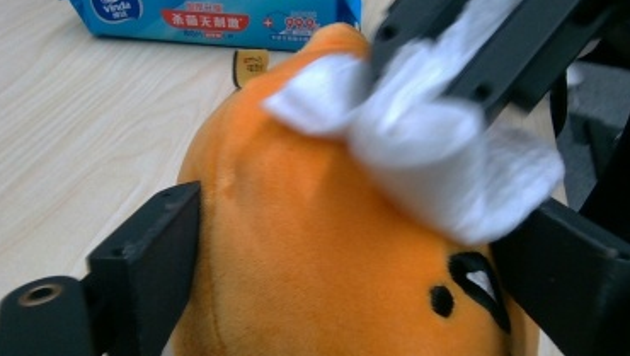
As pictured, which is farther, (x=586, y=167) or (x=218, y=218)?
(x=586, y=167)

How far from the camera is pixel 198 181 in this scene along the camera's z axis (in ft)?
0.292

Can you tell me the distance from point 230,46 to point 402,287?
24.9 cm

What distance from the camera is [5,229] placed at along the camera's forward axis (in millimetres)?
174

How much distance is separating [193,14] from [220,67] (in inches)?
1.56

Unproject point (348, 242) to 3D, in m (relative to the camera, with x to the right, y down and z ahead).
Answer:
(0.007, 0.013, 0.073)

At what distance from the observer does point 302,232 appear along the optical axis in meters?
0.073

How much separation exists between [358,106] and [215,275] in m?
0.046

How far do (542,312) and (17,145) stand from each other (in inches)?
10.12

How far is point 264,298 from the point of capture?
73 mm

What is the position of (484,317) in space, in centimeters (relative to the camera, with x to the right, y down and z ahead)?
(3.5, 2.9, 7.5)

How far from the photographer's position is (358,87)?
7.9 centimetres

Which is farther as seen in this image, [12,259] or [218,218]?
[12,259]

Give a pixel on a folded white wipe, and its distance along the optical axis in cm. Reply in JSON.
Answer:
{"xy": [428, 143], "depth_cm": 6.0}

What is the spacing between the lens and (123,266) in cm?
6.0

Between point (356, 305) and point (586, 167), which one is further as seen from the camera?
point (586, 167)

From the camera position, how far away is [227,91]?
0.251 m

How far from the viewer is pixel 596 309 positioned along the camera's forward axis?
0.204 feet
